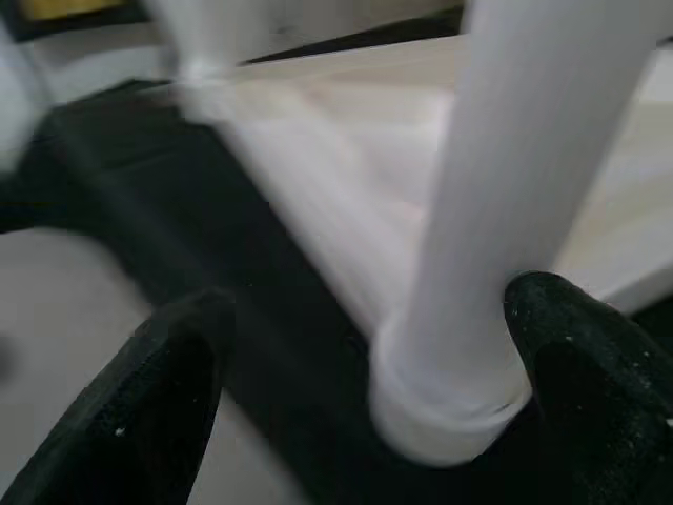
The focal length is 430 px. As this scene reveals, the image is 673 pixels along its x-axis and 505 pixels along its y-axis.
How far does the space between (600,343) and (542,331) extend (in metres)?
0.01

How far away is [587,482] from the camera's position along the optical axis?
0.222 ft

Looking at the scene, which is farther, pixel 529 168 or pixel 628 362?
pixel 529 168

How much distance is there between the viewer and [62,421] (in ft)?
0.20

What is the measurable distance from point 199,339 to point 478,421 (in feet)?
0.26

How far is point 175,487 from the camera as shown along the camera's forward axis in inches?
2.78

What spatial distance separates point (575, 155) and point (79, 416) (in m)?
0.09

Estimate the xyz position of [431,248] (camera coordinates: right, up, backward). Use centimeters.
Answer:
(2.2, 0.0, -9.9)

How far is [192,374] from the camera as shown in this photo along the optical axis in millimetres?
74

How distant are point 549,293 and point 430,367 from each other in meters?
0.04

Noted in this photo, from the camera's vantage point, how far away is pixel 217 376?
84 mm

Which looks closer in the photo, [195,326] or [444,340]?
[195,326]

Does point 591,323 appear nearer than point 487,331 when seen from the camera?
Yes

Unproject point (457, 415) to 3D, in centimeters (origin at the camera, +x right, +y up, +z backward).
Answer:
(3.2, -4.5, -11.5)

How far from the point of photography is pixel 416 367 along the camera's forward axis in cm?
11.6

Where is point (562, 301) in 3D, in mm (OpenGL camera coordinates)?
(41, -10, -79)

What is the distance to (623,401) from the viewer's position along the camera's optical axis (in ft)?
0.20

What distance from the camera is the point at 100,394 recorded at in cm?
6.2

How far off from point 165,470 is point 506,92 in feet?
0.28

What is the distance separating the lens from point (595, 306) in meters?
0.07
